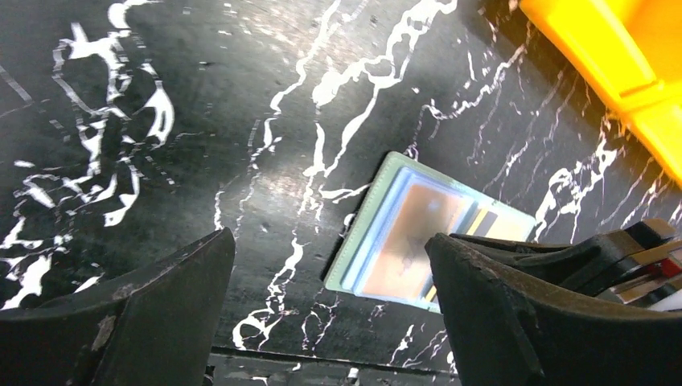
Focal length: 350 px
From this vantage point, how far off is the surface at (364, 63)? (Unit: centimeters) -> 19.7 centimeters.
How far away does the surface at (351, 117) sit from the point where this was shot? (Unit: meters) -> 0.207 meters.
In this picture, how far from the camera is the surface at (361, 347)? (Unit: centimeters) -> 28.3 centimeters.
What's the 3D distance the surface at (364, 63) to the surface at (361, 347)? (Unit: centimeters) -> 21.7 centimeters.
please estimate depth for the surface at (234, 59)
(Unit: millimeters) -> 175 millimeters.
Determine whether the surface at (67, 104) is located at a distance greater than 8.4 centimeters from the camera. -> Yes.
